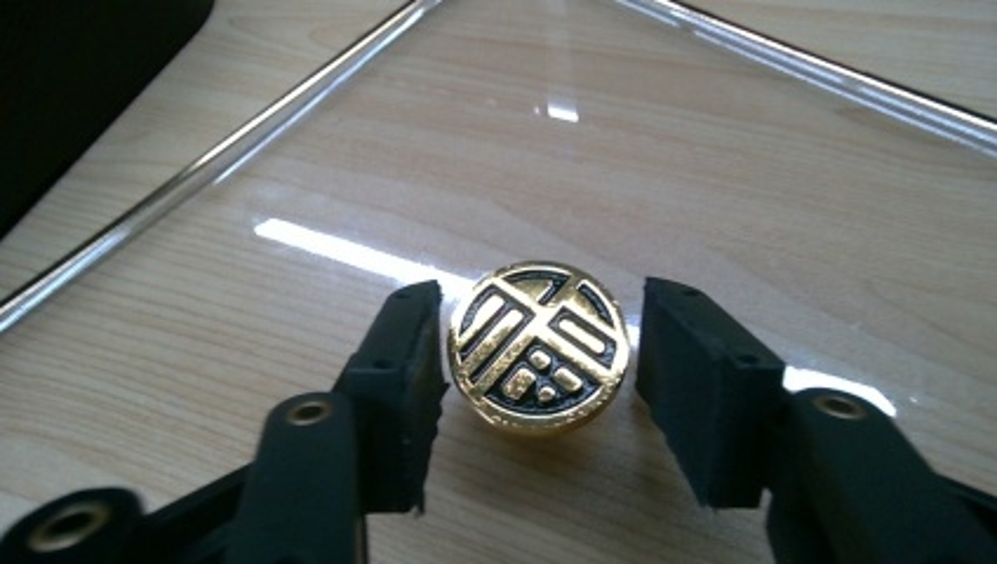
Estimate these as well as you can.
### Looking at the picture, what's the actual width of the round gold-and-black knob?
The span of the round gold-and-black knob from edge to edge is 2.8 cm.

### Camera-to-round gold-and-black knob range?
Seen from the camera, the round gold-and-black knob lies at a depth of 8.3 cm.

